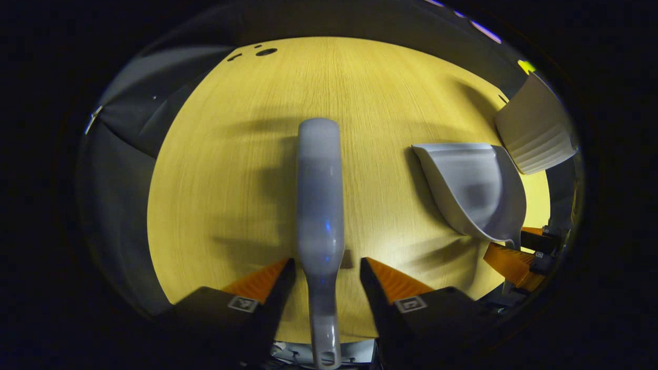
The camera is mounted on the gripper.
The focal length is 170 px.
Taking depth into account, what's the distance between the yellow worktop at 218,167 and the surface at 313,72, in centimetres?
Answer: Around 23.7 centimetres, point to point.
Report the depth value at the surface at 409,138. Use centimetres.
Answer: 20.9 centimetres or so.
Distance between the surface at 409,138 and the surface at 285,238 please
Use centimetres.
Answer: Around 21.5 centimetres, point to point.
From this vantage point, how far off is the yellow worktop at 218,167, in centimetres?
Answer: About 18.4 centimetres.
